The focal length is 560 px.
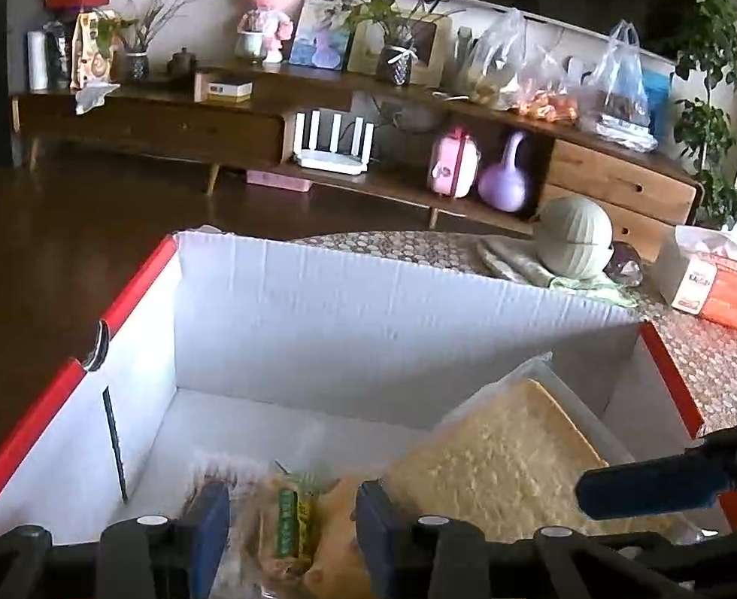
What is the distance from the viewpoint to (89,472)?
20.7cm

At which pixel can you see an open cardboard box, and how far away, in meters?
[298,302], 0.311 meters

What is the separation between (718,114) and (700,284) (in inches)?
55.83

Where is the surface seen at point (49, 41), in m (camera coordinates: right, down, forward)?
(-1.192, -1.055, 1.781)

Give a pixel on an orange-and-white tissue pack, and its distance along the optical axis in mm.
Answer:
(712, 284), 576 mm

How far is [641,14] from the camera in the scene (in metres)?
1.550

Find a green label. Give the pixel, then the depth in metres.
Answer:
(291,521), 0.227 metres

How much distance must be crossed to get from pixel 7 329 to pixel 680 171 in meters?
2.015

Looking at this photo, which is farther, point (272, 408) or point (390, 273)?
point (272, 408)

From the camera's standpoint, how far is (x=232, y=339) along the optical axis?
0.322 meters

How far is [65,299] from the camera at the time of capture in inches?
51.94

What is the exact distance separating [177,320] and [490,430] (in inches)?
7.43

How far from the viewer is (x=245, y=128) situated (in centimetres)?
178.3

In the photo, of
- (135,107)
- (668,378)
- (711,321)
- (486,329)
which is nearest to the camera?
(668,378)

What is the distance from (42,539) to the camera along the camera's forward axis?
0.079 m

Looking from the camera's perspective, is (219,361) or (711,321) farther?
(711,321)

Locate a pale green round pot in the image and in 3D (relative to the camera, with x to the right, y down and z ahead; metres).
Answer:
(573, 238), at (0.212, -0.065, 0.555)

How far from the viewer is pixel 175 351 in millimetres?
325

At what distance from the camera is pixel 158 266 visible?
268 mm

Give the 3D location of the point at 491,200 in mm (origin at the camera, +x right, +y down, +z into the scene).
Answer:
(396, -319, 1763)

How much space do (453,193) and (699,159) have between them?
879 millimetres
